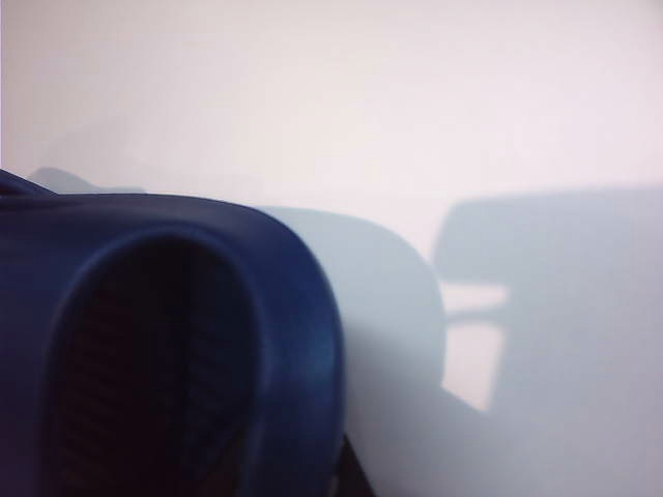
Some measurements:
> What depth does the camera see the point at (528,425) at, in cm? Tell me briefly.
Looks like 12.2 centimetres.
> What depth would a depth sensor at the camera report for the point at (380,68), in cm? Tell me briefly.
The camera is 17.5 centimetres from the point at (380,68).
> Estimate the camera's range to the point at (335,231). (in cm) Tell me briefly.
17.1 centimetres, roughly.
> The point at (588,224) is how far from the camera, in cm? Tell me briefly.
Estimated at 12.2 centimetres.
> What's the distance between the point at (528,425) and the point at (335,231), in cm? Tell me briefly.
That's roughly 8.7 centimetres.
